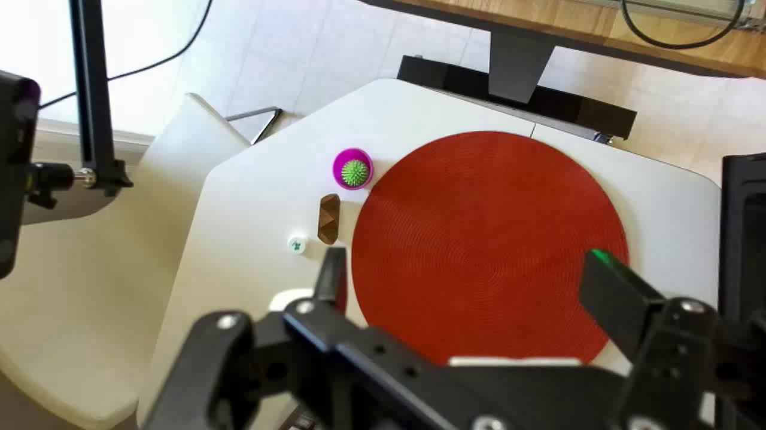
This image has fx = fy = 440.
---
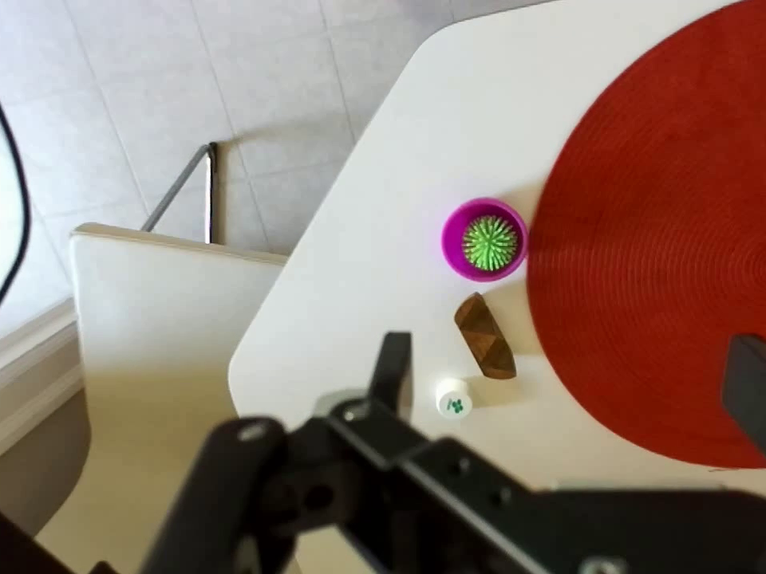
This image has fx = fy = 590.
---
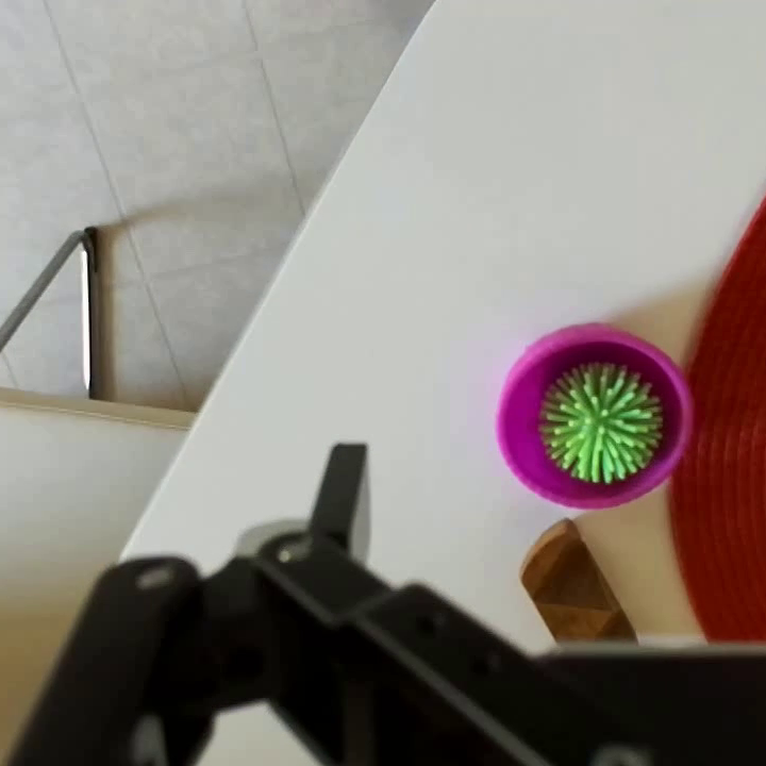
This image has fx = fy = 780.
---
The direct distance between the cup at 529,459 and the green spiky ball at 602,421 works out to 2.6cm.
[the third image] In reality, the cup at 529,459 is 5.8cm wide.
